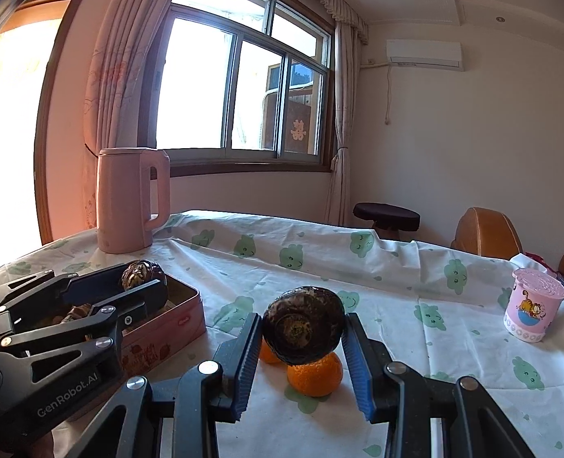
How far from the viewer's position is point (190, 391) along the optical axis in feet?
0.190

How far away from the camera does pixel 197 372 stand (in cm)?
6.7

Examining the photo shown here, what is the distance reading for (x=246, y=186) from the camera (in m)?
1.649

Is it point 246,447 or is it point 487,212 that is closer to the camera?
point 246,447

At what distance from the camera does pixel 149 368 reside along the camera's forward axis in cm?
18.5

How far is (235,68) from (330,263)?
1559 millimetres

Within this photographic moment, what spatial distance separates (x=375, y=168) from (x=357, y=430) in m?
2.525

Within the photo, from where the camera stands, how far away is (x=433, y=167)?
2.002 m

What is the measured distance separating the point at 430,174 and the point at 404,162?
0.908ft

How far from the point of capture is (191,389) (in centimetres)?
5.9

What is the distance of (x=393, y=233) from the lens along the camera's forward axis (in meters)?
1.980

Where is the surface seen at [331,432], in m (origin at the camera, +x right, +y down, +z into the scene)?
(0.035, 0.149, 0.137)

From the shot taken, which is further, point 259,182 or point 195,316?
point 259,182

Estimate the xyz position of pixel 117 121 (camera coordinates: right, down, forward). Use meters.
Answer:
(-0.704, -0.473, 0.828)

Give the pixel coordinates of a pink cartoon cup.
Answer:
(532, 310)

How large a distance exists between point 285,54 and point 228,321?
2084mm

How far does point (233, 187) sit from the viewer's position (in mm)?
1568

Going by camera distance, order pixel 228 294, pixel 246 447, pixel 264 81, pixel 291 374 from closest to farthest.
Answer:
pixel 246 447 < pixel 291 374 < pixel 228 294 < pixel 264 81
